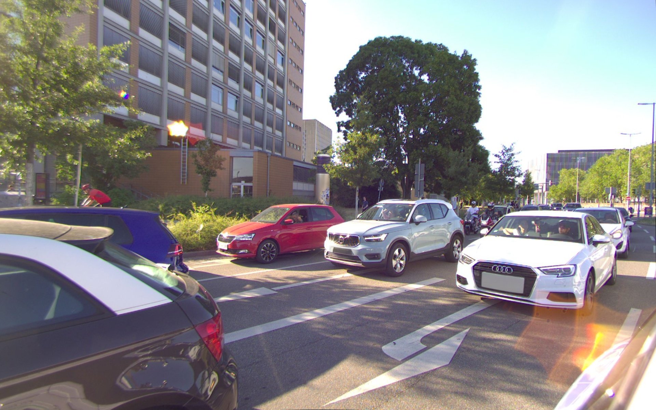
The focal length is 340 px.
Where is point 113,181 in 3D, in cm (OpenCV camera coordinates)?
(-1641, -145, 2653)

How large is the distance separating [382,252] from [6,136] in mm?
9101

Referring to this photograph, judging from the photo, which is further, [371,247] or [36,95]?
[36,95]

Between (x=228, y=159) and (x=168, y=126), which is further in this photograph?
(x=168, y=126)

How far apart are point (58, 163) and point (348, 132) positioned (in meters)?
20.9

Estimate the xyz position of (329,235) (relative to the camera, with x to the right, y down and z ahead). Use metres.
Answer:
(0.13, 0.75, 7.70)

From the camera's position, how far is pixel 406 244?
7334mm

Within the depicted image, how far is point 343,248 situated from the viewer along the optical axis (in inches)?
281

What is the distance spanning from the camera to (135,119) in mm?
30041

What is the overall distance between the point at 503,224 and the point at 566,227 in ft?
3.36

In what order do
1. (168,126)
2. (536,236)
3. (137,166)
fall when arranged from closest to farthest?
(536,236), (137,166), (168,126)

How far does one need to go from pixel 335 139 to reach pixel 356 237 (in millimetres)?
9054

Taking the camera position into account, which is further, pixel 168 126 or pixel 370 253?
pixel 168 126

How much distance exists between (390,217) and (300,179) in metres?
26.6

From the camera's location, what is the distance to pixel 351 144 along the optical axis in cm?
1586

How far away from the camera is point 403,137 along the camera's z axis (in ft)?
110

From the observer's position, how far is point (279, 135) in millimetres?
57523

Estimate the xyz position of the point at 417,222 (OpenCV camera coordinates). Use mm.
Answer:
(2125, 472, 7686)

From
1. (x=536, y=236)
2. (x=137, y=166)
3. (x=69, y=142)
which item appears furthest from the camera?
(x=137, y=166)

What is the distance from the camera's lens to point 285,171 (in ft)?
103

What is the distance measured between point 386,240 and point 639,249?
33.6ft

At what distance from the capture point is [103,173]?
25.3 metres

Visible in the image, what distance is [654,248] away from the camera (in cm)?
1157
